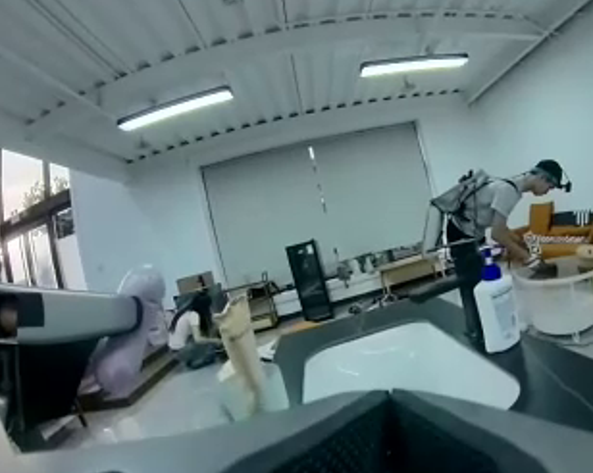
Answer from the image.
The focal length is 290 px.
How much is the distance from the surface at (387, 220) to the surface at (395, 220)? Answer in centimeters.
11.6 centimeters
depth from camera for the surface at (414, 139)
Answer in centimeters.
403.0 centimeters
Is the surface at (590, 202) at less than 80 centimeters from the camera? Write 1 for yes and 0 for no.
0
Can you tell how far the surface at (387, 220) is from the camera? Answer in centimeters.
407.8 centimeters
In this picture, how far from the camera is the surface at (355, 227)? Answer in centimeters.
413.0 centimeters
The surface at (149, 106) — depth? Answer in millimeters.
3046 millimeters
